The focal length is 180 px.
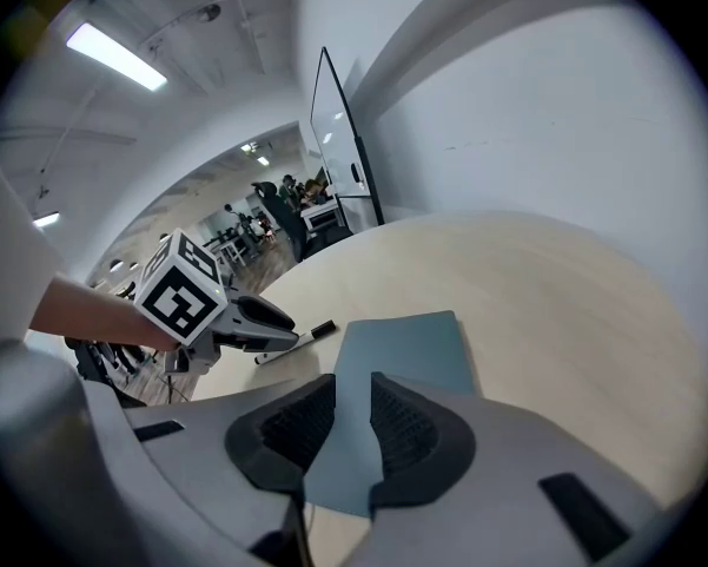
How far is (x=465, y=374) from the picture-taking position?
0.149 m

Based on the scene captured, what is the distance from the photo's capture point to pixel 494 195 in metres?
0.548

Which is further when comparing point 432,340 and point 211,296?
point 432,340

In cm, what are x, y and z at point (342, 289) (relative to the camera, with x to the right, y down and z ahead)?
(-2.5, 1.3, 38.3)

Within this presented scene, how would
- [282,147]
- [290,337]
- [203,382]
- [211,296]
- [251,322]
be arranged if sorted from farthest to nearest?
1. [282,147]
2. [203,382]
3. [290,337]
4. [251,322]
5. [211,296]

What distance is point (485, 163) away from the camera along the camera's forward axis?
512mm

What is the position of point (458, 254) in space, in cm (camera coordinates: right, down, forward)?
(22.8, -6.5, 35.6)

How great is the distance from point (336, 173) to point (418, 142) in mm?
903

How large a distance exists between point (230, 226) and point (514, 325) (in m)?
5.800

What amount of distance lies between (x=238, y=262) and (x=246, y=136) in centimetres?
332.1

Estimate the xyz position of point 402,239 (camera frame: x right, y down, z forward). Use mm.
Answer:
(144, -130, 517)

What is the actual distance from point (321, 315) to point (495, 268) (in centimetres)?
33.5

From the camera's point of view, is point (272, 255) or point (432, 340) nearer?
point (432, 340)

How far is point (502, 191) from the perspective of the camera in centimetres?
50.5

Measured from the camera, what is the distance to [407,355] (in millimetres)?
198

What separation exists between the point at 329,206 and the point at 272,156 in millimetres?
3196

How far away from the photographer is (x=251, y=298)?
0.744 ft

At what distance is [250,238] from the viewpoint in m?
4.388

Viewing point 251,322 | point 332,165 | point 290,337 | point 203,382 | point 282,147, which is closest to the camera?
point 251,322

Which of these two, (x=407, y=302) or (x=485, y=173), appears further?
(x=485, y=173)

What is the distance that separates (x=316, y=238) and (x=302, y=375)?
1.589m

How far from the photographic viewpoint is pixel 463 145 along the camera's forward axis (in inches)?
22.10

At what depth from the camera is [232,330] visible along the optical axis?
16.4 centimetres
